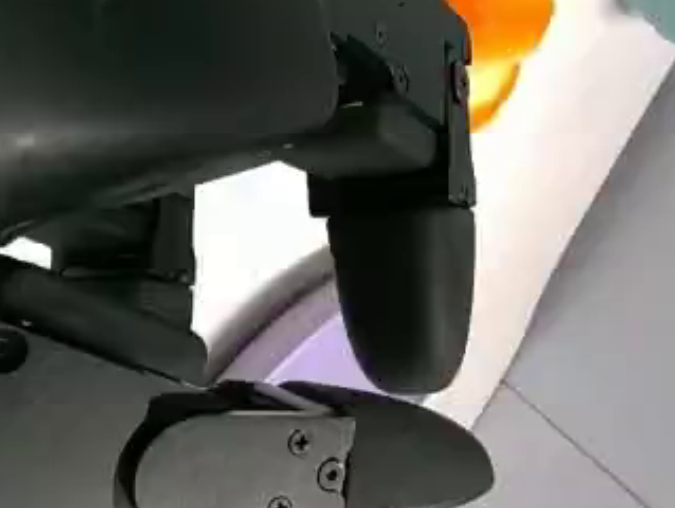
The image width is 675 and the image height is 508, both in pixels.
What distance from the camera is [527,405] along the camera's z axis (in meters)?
0.653

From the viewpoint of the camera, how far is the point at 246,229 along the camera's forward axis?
28.0 cm

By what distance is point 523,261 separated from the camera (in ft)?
1.734

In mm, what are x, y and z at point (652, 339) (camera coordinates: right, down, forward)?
(216, 59, 565)

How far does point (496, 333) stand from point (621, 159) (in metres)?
0.142

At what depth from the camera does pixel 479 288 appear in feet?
1.626

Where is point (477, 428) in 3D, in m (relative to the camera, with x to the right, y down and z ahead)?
(0.118, 0.149, 0.696)

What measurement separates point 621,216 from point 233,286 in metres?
0.351

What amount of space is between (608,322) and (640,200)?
3.64 inches

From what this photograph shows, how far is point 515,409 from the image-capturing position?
0.663 meters

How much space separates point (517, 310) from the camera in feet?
1.923

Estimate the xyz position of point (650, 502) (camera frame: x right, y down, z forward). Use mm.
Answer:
(230, 183, 593)

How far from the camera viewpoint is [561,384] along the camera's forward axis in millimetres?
625

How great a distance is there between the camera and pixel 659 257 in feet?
1.798

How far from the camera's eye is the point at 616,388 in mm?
593
